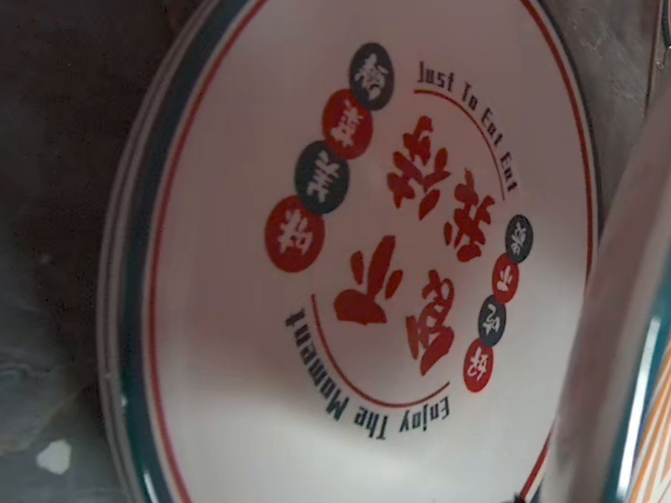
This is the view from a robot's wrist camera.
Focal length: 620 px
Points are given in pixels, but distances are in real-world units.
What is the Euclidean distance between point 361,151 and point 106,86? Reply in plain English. Point 361,151 and point 106,86 are 60 millimetres apart.
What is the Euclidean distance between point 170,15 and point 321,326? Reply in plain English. Point 170,15 and point 321,326 are 80 millimetres apart.
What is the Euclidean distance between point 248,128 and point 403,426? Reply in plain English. Point 248,128 and point 403,426 are 100 millimetres apart.
